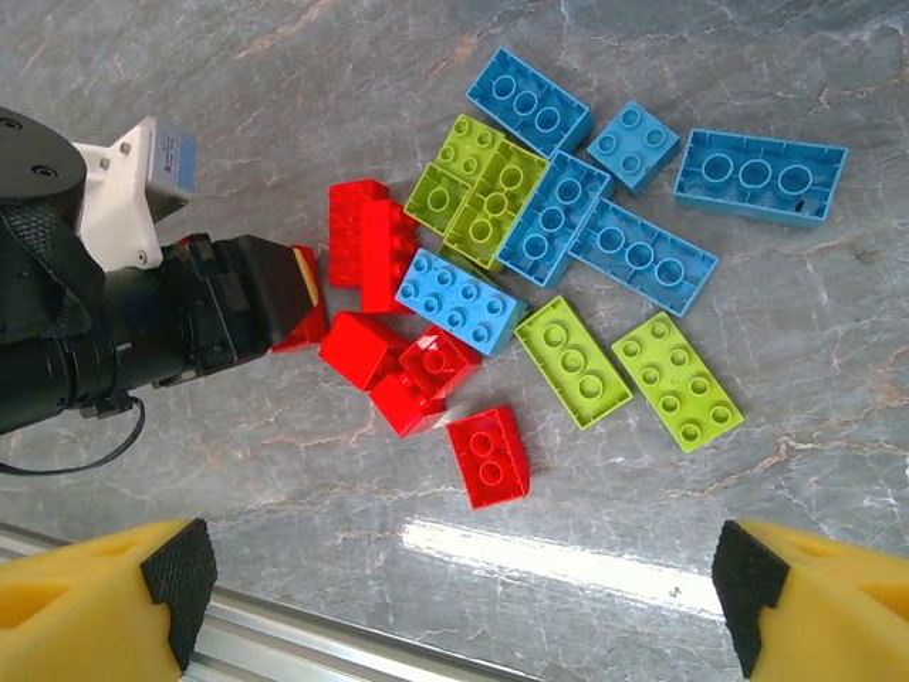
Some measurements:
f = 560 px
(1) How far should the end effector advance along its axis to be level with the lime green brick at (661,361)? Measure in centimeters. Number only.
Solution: 17.1
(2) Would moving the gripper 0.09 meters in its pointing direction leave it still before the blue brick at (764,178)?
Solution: Yes
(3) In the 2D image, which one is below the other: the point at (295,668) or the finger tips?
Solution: The point at (295,668)
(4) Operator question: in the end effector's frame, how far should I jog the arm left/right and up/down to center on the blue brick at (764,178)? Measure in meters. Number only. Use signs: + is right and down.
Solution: [0.138, -0.028]
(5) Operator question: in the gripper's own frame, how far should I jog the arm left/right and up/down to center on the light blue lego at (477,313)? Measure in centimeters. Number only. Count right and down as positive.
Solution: [0.9, 4.2]
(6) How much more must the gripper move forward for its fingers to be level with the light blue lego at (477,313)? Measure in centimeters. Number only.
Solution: 19.3
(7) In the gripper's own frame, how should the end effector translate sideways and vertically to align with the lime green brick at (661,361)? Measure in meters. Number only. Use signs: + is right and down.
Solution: [0.098, 0.058]
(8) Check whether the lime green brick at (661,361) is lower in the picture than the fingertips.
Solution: No
